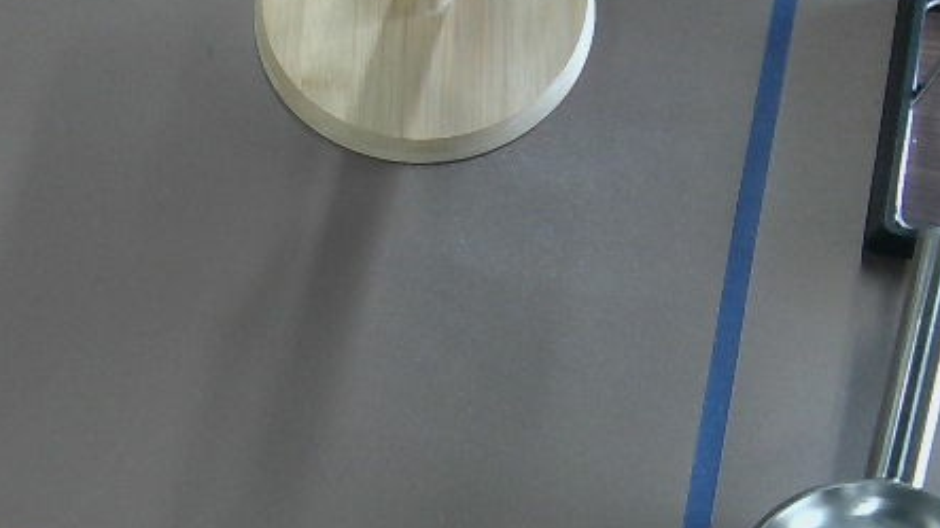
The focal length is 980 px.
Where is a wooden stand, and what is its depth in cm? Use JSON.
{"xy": [425, 26], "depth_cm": 43.2}
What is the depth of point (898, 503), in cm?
33.4
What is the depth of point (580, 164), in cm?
42.4
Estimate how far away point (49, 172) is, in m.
0.43
